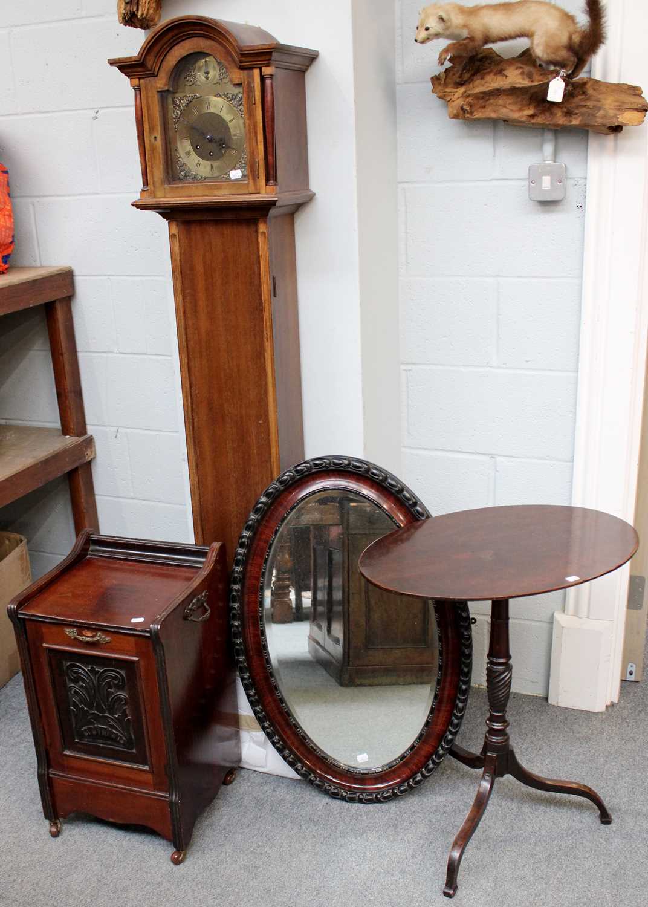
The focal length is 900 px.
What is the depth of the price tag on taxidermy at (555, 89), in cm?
185.1
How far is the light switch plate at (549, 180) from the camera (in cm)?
201.0
